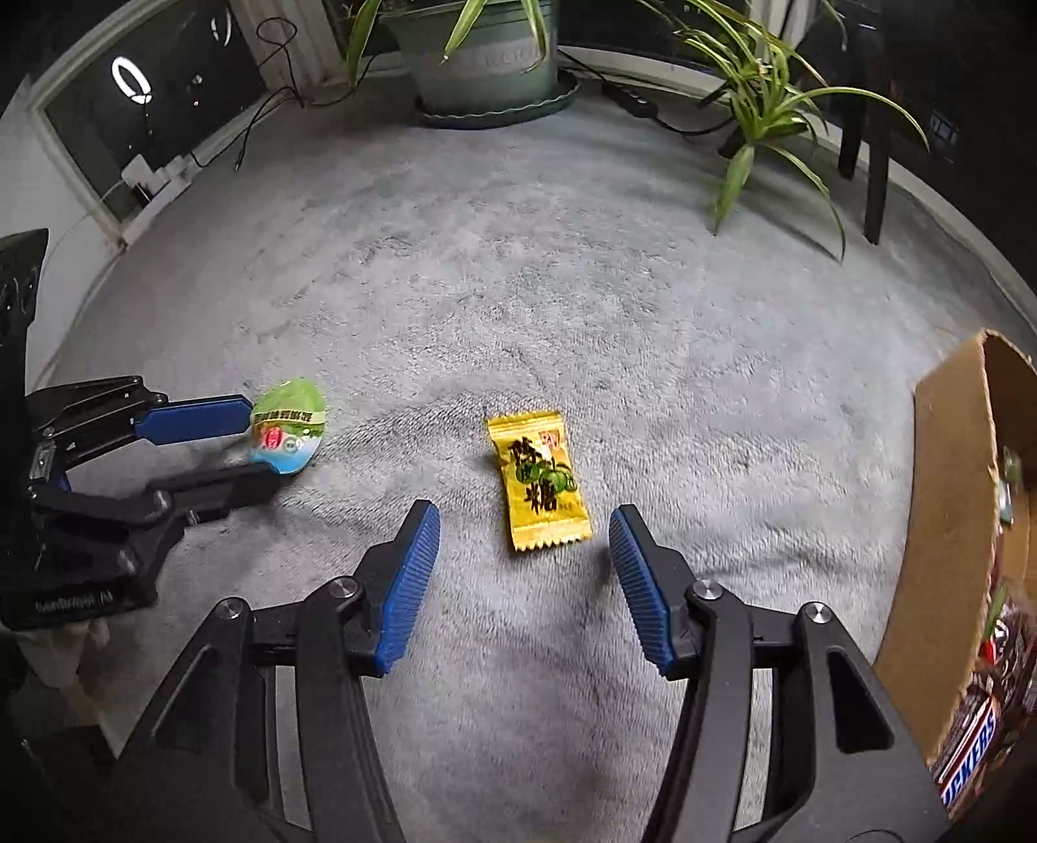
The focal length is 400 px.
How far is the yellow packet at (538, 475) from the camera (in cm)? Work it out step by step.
Actual size ~ 4.7 cm
Opposite edges: (525, 414), (554, 544)
Size in the image = sqrt((554 - 525)**2 + (544 - 414)**2) = 133 px
Distance = focal length * actual size / size in the image = 400 * 4.7 / 133 = 14.1 cm
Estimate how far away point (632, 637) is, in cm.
11.6
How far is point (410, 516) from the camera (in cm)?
11.2
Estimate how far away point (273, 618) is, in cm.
6.7
